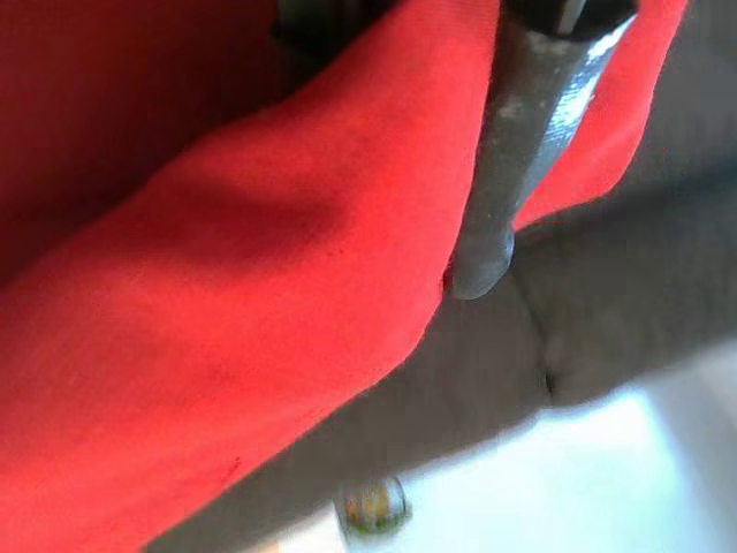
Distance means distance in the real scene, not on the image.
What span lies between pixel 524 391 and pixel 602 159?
1.589 ft

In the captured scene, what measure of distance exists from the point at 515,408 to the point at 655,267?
24.1 cm

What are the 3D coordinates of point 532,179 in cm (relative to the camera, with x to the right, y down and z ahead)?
(2.2, -1.4, 6.2)

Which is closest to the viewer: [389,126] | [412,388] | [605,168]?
[389,126]

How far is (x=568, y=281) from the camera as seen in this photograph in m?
0.549

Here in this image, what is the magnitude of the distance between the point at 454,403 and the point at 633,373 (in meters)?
0.238

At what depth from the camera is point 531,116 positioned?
0.056 m

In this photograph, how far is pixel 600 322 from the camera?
0.545 metres

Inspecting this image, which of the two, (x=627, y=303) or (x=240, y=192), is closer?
(x=240, y=192)

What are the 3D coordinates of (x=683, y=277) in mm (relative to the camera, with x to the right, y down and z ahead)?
(377, -5, 544)

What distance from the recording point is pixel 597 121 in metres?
0.081

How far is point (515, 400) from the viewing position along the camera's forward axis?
52.4 cm

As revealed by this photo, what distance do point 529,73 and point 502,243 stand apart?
1.14 inches

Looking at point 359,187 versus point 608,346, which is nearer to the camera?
point 359,187

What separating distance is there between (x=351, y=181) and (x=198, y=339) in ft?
0.089

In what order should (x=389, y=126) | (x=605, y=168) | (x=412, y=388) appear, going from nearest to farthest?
(x=389, y=126)
(x=605, y=168)
(x=412, y=388)

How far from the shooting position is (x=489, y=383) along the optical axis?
50.9cm

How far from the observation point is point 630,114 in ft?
0.268

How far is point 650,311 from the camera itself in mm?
545

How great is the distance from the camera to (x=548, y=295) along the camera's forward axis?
0.547 metres

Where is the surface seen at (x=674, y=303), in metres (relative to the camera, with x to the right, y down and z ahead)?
(0.366, 0.027, 0.546)

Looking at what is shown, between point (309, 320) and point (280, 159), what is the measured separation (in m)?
0.020
